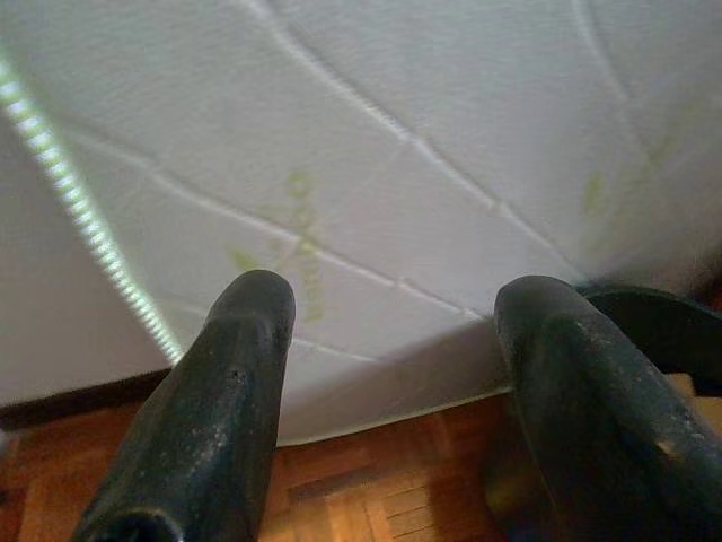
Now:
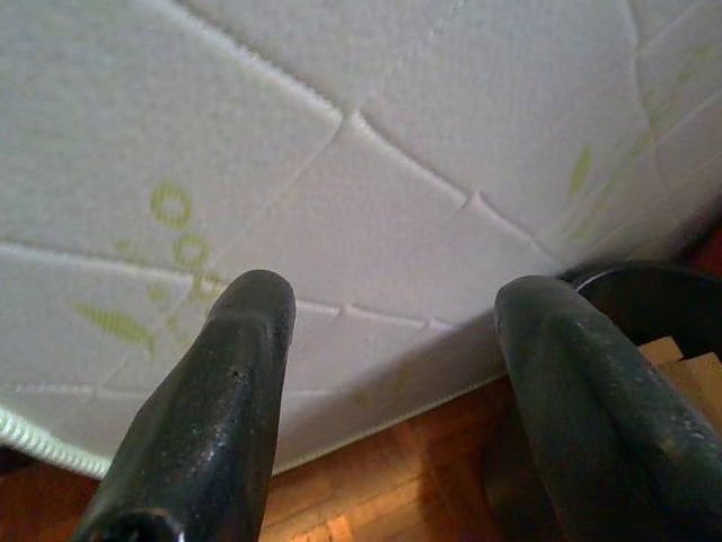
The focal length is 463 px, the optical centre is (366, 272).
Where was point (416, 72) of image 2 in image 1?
[460, 113]
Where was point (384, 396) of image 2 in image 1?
[422, 379]
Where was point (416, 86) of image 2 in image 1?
[459, 122]
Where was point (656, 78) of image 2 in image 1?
[648, 126]
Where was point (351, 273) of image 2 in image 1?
[405, 253]
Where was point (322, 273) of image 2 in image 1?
[384, 249]
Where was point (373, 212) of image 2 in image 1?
[425, 206]
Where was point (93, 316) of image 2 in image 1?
[232, 256]
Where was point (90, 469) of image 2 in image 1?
hidden
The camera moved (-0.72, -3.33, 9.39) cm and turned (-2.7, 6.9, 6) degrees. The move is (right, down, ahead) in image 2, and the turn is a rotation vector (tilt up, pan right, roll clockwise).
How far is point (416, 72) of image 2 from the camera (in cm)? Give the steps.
In image 1: (460, 113)
Lens distortion: small
Corrected for the turn = (460, 113) rotated by (2.7, -6.9, -6) degrees = (386, 85)
Shift in x = 386 - 416 = -30 px
Pixels from centre = 386 - 366 = 20 px
Depth = (focal length × move right - pixels from centre × move ahead) / shift = (463 × (-0.72) - 20 × 9.39) / (-30) = (-333.36 - 187.8) / (-30) = -521.16 / (-30) = 17.4 cm
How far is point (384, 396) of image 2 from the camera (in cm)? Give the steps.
In image 1: (422, 379)
Lens distortion: small
Corrected for the turn = (422, 379) rotated by (2.7, -6.9, -6) degrees = (375, 352)
Shift in y = 352 - 396 = -44 px
Pixels from centre = 352 - 272 = 80 px
Depth = (focal length × move down - pixels from centre × move ahead) / shift = (463 × (-3.33) - 80 × 9.39) / (-44) = (-1541.79 - 751.2) / (-44) = -2292.99 / (-44) = 52.1 cm
